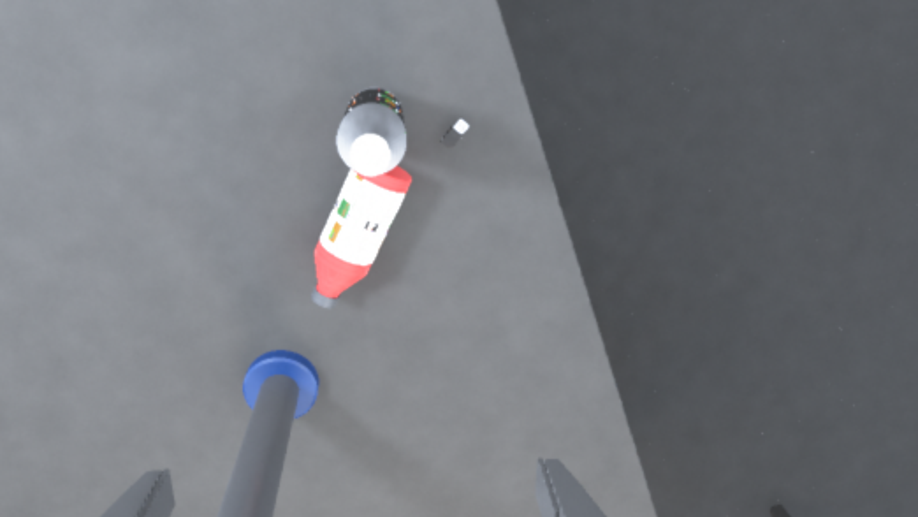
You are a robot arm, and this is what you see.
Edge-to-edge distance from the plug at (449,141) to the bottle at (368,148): 47 mm
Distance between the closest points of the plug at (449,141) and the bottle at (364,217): 49 mm
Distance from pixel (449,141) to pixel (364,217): 125 mm
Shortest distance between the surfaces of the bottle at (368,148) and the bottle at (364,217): 10 mm
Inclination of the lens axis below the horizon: 66 deg
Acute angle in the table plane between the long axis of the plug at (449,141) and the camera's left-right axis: 48 deg
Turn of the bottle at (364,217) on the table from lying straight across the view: 63 deg
